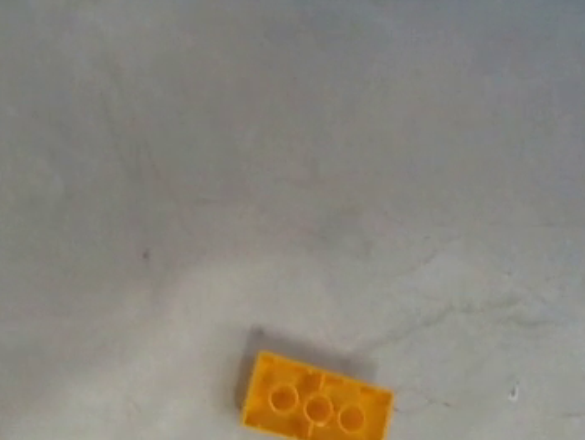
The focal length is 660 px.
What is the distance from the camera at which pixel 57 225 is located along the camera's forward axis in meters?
0.27

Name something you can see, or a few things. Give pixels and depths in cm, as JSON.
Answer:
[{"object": "orange-yellow three-stud flat brick", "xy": [315, 407], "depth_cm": 27.4}]

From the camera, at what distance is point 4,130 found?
0.27 meters

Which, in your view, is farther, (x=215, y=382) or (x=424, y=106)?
(x=424, y=106)

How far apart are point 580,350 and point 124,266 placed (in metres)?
0.24

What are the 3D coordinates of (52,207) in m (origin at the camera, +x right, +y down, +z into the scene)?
(-0.100, -0.005, 0.269)

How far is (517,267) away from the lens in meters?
0.35

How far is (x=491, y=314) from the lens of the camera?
13.31 inches

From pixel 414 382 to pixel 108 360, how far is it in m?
0.14

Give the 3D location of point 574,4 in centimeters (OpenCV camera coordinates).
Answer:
(15.7, -12.0, 40.2)

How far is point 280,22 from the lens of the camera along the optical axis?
1.080ft

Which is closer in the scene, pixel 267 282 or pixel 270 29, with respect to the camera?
pixel 267 282

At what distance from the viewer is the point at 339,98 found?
33.2 centimetres

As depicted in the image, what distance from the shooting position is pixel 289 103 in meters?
0.32

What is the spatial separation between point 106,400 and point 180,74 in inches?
5.84

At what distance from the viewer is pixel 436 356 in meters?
0.32

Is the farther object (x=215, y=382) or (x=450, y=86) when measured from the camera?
(x=450, y=86)

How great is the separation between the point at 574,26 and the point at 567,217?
111 millimetres
